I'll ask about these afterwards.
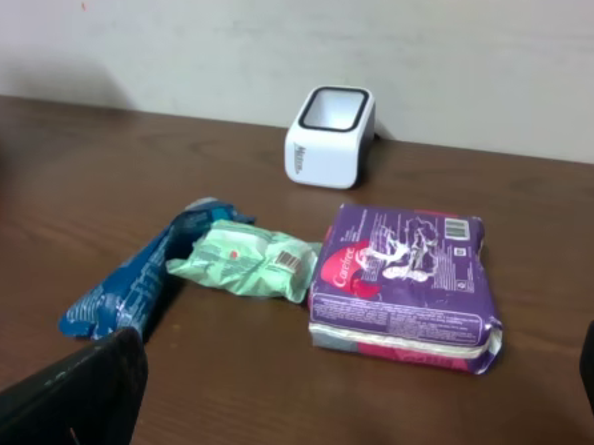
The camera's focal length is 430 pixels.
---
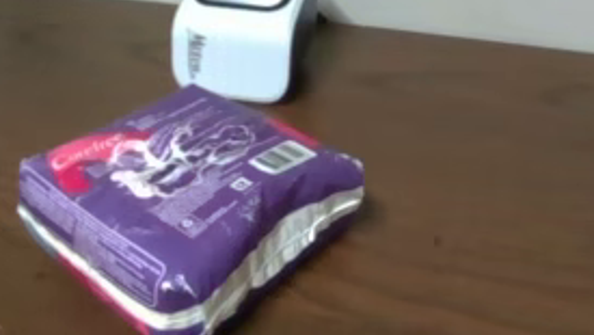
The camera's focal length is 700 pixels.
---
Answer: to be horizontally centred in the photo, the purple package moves right.
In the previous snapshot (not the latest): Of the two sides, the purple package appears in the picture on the right.
